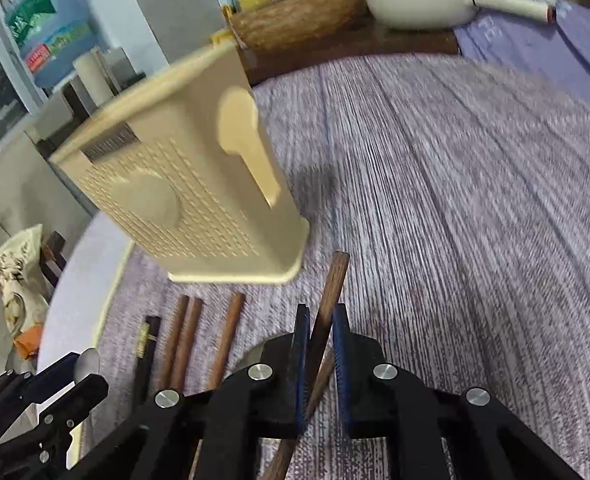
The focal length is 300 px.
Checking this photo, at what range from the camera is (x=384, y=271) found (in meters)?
0.20

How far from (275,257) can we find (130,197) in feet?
0.34

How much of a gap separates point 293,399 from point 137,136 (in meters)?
0.14

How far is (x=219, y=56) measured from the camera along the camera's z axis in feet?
0.42

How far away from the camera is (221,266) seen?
226 mm

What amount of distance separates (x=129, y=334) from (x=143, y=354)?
0.130 feet

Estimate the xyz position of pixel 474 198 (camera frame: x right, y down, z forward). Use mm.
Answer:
(137, -31, 203)

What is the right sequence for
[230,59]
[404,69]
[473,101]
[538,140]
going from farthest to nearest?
[404,69]
[473,101]
[538,140]
[230,59]

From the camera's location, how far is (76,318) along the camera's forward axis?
0.958 ft

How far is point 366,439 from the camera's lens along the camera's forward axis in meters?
0.13

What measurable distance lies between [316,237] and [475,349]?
14.2cm

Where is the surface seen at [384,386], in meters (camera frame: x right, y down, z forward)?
(0.022, 0.038, 0.069)

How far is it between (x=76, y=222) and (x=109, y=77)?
0.61 m

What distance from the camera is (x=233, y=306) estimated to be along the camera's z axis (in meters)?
0.22

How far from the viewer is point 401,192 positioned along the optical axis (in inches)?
9.26

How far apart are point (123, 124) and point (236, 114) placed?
0.199ft

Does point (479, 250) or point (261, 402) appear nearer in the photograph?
point (261, 402)

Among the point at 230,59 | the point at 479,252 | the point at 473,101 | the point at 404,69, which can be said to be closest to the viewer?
the point at 230,59

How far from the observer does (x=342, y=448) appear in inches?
5.27

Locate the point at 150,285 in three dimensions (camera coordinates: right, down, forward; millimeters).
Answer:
(-143, 45, 274)

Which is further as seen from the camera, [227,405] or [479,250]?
[479,250]

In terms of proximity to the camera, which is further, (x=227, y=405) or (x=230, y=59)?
(x=230, y=59)

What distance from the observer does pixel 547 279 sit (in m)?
0.14
